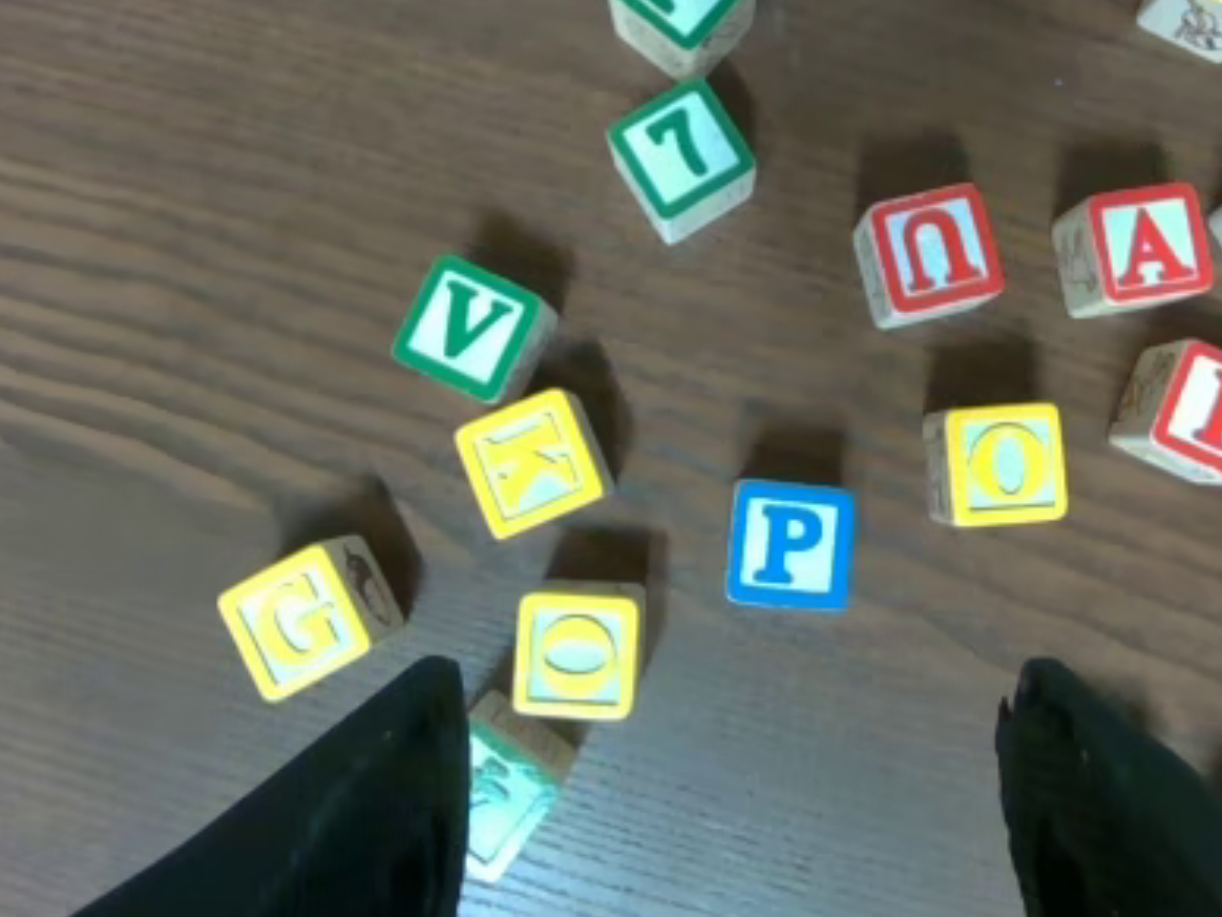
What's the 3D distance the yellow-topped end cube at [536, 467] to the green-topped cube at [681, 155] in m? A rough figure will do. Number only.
0.09
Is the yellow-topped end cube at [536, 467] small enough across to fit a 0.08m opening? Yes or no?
Yes.
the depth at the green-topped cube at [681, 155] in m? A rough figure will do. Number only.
0.27
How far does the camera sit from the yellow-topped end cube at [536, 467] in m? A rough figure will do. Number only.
0.26
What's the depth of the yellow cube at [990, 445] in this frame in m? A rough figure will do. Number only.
0.26
